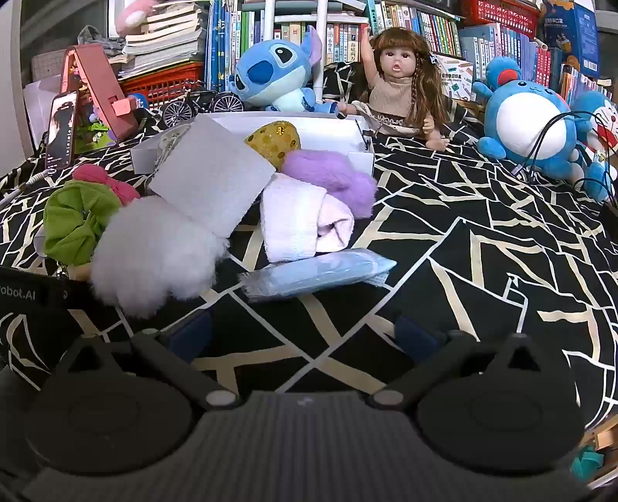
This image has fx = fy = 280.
The round blue plush at (529, 124) is at a depth of 14 inches.
The blue alien plush at (270, 73) is at a depth of 17 inches.
Depth-wise, of the doll at (401, 84) and the folded white-pink towel at (306, 219), the nearer is the folded white-pink towel.
The segment joining the doll at (401, 84) and the folded white-pink towel at (306, 219) has a length of 17 inches.
Looking through the camera, the blue mask pack at (316, 272) is about 6 inches away.
As far as I can tell, the white foam block at (212, 181) is 6 inches from the camera.
